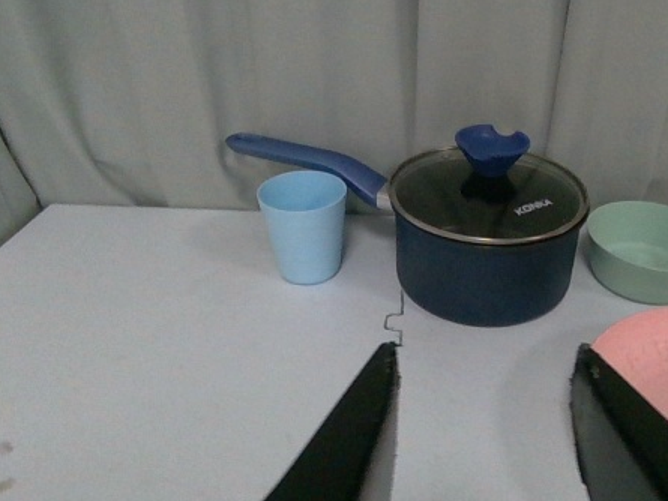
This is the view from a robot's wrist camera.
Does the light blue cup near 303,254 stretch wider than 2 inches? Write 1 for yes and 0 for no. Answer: 1
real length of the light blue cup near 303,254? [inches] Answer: 4.0
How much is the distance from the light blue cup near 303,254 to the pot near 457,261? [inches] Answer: 5.6
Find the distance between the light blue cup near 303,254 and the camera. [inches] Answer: 20.5
